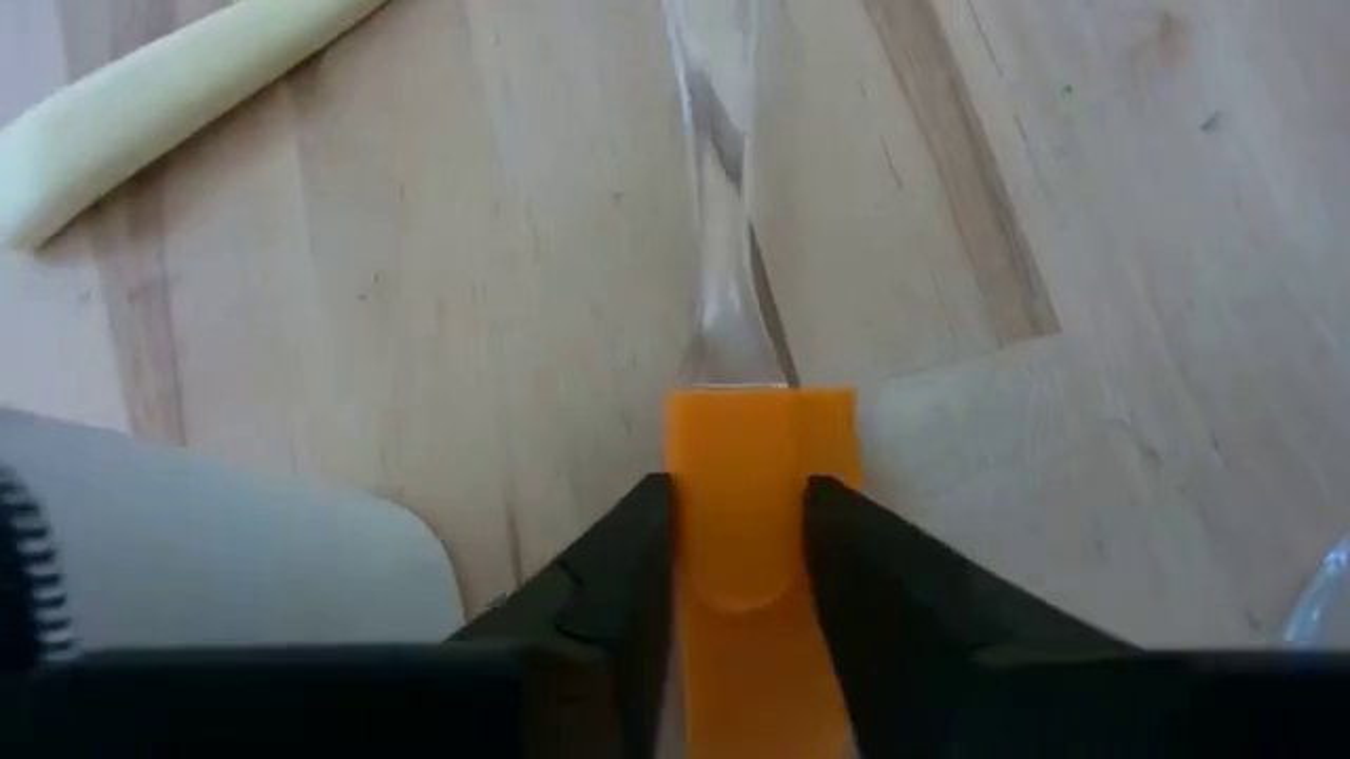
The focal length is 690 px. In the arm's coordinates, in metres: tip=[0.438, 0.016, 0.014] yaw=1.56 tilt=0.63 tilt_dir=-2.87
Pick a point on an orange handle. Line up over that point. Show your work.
Orange handle: pixel (760, 507)
Going straight down, the gripper lands at: (744, 504)
Gap right in the picture: about 0.003 m
Gap up in the picture: about -0.002 m
Picture right, in the arm's axes = (cos(yaw), sin(yaw)) = (cos(1.56), sin(1.56)) = (0.011, 1.000)
Picture up, in the arm's axes = (-sin(yaw), cos(yaw)) = (-1.000, 0.011)
Move = gap right * picture right + gap up * picture up = 0.003 * (0.011, 1.000) + (-0.002) * (-1.000, 0.011) = (0.002, 0.003) m
New position = tip + move = (0.438, 0.016) + (0.002, 0.003) = (0.440, 0.019) m
Distance to move = sqrt(0.002^2 + 0.003^2) = 0.004 m
Lined up before the move (within 0.02 m)? 0.004 < 0.02, so yes
